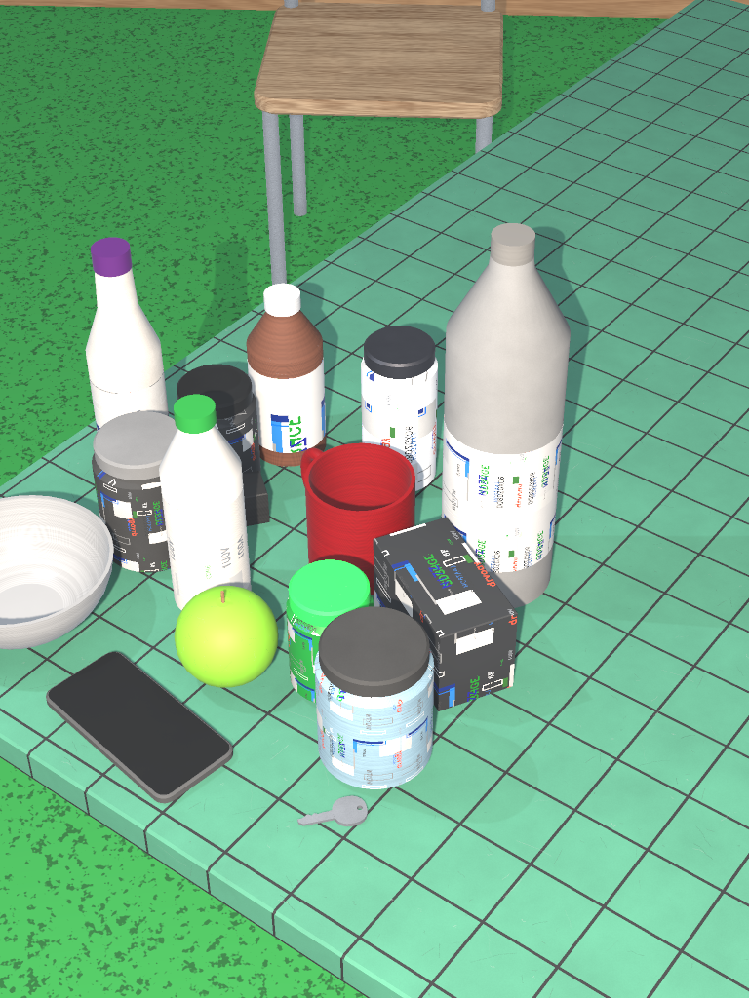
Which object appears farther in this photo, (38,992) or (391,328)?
(38,992)

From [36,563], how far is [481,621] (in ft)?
1.237

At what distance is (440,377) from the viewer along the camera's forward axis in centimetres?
151.6

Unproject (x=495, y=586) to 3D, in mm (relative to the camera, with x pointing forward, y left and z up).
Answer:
(1190, -88, -63)

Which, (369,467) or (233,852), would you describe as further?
(369,467)

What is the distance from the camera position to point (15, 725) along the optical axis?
1.194 m

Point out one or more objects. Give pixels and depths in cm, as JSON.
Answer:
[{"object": "jar", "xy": [134, 487], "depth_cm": 125.4}, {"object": "key", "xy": [340, 813], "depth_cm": 112.6}]

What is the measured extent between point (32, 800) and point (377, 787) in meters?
1.257

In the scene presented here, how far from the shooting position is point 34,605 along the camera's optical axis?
1284 millimetres

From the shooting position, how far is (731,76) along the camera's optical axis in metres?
1.979

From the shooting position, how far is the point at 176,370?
1.528 metres

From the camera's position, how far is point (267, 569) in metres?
1.319

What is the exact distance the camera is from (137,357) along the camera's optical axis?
129.5cm

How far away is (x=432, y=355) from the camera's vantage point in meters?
1.313

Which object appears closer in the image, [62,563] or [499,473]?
[499,473]

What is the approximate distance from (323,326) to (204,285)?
5.699 feet

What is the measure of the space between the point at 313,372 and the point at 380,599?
22.1 centimetres

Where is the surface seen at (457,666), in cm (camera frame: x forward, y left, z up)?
(117.8, -6.0, -12.0)
